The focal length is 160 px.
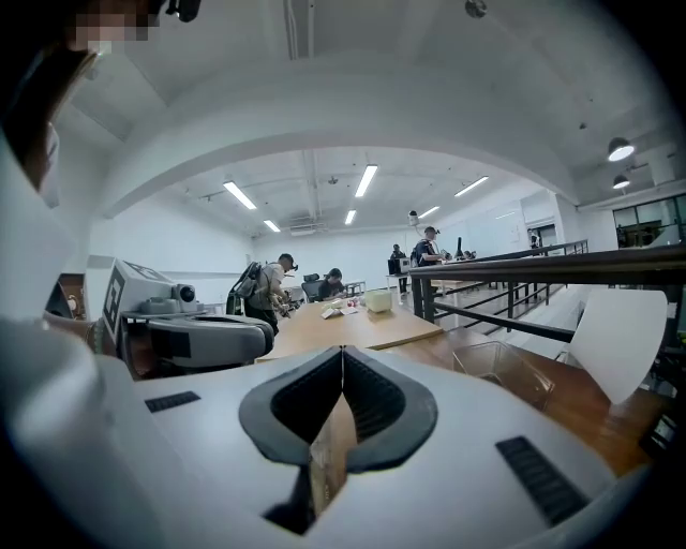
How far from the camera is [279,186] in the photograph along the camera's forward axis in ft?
11.87

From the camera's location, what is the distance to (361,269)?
5501mm

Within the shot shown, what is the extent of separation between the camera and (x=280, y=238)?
5.47 meters

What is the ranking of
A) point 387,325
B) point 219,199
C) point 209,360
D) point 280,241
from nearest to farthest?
point 209,360, point 387,325, point 219,199, point 280,241

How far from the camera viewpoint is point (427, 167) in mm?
3375

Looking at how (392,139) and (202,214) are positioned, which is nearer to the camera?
(392,139)

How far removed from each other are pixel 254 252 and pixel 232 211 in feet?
5.75

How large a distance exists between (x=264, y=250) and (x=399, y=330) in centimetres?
576.5

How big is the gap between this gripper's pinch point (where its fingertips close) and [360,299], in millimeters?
1336

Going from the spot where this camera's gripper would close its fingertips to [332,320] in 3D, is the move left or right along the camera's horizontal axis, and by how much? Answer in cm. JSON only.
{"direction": "left", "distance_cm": 6.8}

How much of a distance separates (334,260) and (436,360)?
5.12m

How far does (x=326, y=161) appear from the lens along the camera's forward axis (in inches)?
120.75

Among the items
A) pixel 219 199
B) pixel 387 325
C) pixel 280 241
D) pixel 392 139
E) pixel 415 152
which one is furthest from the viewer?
pixel 280 241

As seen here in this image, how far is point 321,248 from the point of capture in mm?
5484

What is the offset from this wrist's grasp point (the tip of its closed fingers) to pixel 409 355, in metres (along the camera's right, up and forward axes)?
(0.235, -0.247, 0.399)

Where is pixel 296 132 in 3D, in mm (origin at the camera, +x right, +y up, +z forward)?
(-371, 1058, 1011)

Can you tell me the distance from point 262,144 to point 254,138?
3.15 inches

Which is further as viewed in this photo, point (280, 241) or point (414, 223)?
point (280, 241)

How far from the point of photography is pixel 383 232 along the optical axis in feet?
18.37

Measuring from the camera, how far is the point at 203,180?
249.6cm

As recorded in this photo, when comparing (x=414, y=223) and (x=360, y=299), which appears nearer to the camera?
(x=414, y=223)

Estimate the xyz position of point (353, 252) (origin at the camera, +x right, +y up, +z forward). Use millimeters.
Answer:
(301, 573, 5513)

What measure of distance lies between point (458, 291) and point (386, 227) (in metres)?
4.72

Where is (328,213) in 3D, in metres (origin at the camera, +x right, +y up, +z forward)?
(-0.558, 1.952, 5.544)

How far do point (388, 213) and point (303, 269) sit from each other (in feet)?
11.78

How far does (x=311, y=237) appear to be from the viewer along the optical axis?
5.50 metres

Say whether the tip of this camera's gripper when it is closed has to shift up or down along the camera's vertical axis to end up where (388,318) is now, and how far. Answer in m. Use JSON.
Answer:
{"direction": "down", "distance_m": 0.232}
